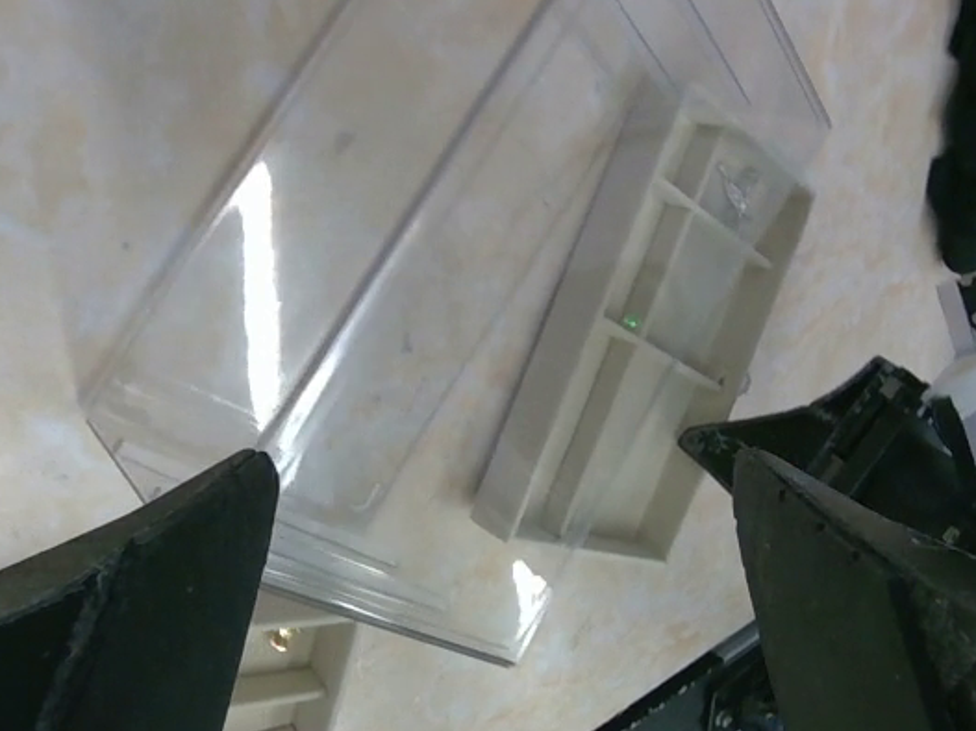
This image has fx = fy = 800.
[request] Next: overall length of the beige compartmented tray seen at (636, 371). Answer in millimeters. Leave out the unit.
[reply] 239
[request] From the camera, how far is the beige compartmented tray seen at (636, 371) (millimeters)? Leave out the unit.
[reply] 428
